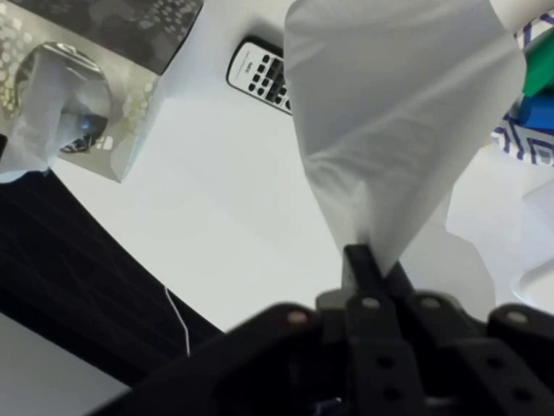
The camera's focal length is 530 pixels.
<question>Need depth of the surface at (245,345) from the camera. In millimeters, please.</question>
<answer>approx. 109 millimeters</answer>
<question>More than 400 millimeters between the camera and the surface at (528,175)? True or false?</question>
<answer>true</answer>
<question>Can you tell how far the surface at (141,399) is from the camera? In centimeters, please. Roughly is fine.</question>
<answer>approx. 9 centimeters</answer>
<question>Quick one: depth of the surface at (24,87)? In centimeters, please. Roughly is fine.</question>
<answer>approx. 36 centimeters</answer>
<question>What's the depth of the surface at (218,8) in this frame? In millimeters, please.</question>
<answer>approx. 454 millimeters</answer>
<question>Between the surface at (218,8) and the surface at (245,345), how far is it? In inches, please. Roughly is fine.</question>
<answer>approx. 16 inches</answer>
